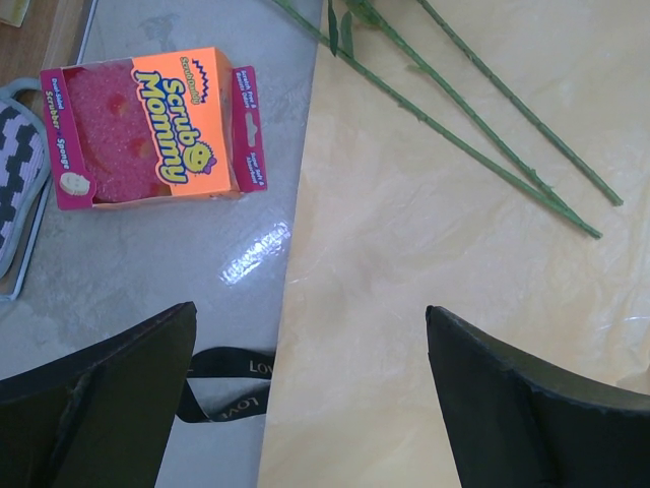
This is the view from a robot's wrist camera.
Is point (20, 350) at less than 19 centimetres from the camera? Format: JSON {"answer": false}
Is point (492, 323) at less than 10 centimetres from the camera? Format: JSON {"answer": false}
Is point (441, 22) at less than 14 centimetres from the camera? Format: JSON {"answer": false}
